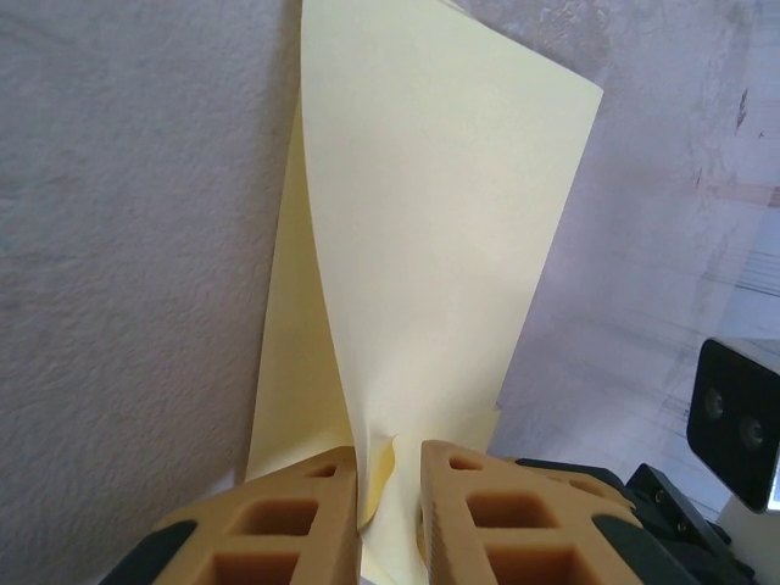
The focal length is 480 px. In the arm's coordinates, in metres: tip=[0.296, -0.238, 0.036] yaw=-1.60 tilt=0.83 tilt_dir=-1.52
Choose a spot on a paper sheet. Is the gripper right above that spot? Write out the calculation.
Paper sheet: at (443, 134)
Going straight down, the gripper lands at: (330, 423)
Offset right in the picture ≈ 0.035 m
Offset up in the picture ≈ 0.059 m
Picture right, in the arm's axes = (cos(yaw), sin(yaw)) = (cos(-1.60), sin(-1.60)) = (-0.029, -1.000)
Picture up, in the arm's axes = (-sin(yaw), cos(yaw)) = (1.000, -0.029)
Move = offset right × picture right + offset up × picture up = 0.035 × (-0.029, -1.000) + 0.059 × (1.000, -0.029) = (0.058, -0.037) m
Target = tip + move = (0.296, -0.238) + (0.058, -0.037) = (0.354, -0.275) m
Length of the move = √(0.058² + (-0.037)²) = 0.069 m
Lined up (within 0.02 m)? 0.069 ≥ 0.02, so no
